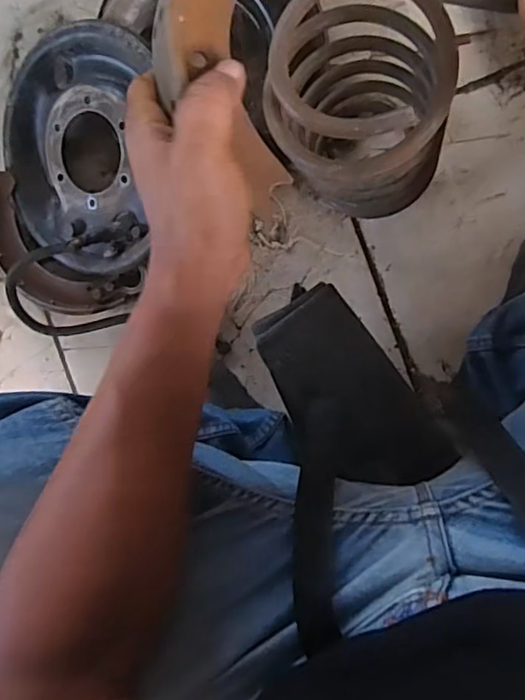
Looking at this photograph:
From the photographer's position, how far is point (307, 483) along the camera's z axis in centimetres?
40.8

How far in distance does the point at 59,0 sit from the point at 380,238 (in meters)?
0.495

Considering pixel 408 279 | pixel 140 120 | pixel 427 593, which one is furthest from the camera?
pixel 408 279

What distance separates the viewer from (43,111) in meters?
0.692

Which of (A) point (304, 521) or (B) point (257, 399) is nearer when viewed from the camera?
(A) point (304, 521)

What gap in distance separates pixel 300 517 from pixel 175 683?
11.8cm

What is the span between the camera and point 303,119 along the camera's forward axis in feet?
1.194

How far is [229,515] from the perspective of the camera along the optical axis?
383mm

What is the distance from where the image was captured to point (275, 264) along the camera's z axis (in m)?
0.694

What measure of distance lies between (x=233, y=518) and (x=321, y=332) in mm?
195

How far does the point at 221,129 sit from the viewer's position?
27.3 centimetres

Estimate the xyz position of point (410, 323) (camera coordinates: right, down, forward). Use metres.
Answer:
(0.171, -0.032, 0.673)

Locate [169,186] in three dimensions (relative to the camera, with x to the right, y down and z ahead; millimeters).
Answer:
(-46, -81, 286)

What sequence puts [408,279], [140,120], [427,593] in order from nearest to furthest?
[140,120] → [427,593] → [408,279]

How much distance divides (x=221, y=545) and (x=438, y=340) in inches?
15.37

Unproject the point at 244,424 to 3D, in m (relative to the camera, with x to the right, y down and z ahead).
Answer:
(-0.017, 0.072, 0.600)

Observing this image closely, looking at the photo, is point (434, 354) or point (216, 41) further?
point (434, 354)

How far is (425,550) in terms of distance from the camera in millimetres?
373

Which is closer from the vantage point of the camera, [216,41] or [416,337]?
[216,41]

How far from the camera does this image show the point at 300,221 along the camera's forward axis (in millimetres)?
679

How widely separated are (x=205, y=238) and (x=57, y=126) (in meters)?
0.485

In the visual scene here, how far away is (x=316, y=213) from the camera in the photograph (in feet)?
2.209

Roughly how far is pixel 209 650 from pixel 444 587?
14.4 centimetres
